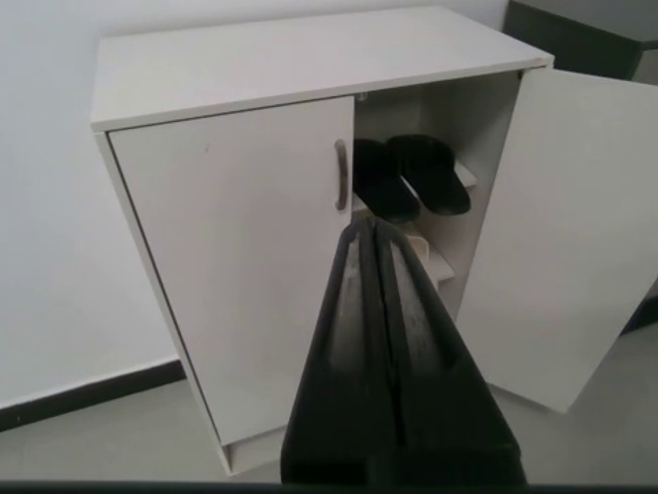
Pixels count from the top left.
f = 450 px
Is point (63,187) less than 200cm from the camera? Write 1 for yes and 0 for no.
1
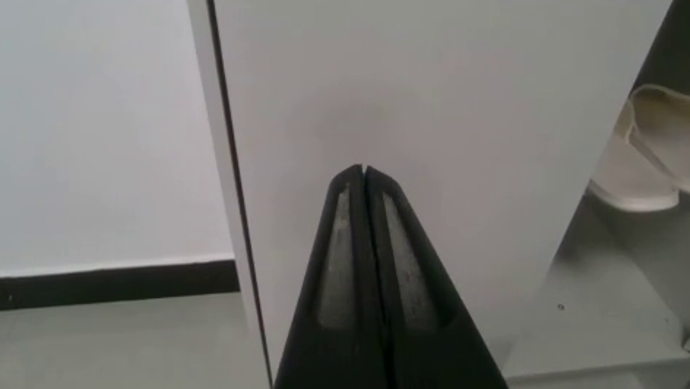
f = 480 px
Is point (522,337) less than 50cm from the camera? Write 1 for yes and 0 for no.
0
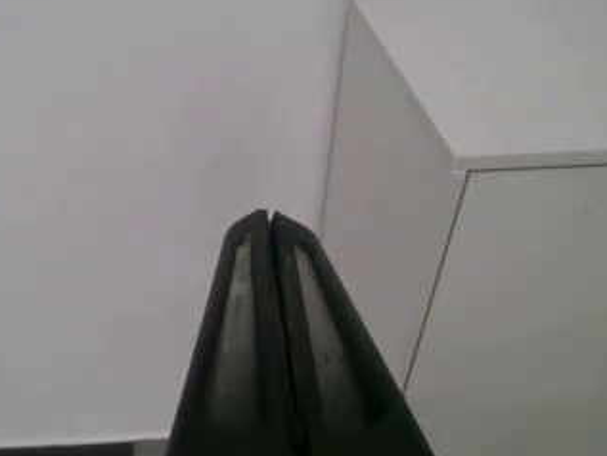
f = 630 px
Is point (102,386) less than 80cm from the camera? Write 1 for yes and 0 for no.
0
